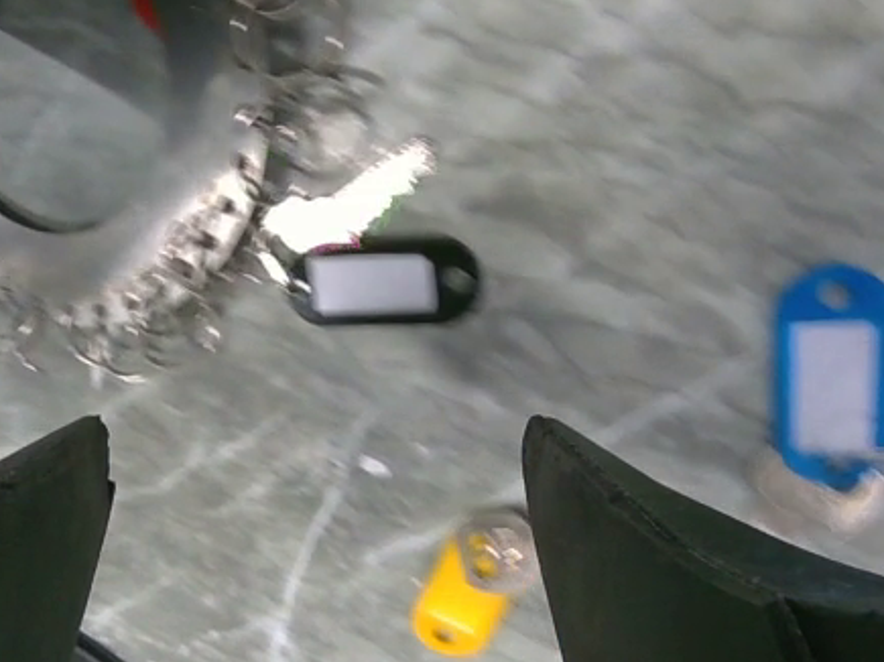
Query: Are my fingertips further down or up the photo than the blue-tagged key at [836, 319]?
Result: The fingertips are further down in the photo.
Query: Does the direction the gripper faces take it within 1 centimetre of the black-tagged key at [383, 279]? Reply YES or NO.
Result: NO
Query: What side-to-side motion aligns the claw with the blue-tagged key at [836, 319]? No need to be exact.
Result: 11 centimetres to the right, roughly.
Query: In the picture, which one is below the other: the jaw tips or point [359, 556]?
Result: Point [359, 556] appears below the jaw tips in the picture.
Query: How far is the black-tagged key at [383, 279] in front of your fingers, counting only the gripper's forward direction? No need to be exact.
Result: 6 centimetres more.
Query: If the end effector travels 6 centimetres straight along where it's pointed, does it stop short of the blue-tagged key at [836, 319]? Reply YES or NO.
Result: NO
